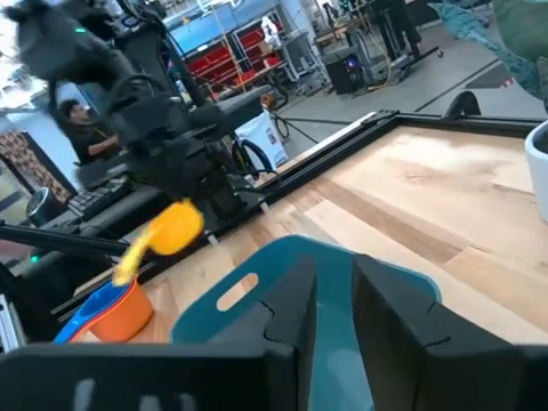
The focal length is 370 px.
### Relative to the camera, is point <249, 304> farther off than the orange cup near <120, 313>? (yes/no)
no

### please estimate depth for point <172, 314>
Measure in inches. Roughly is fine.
It's about 20 inches away.

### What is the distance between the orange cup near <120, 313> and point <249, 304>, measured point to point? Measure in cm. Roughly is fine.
Somewhere around 24 centimeters.

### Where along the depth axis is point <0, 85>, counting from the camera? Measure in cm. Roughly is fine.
Roughly 423 centimeters.

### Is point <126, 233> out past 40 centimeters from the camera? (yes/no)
yes

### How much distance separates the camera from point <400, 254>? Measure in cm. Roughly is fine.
It's about 39 centimeters away.

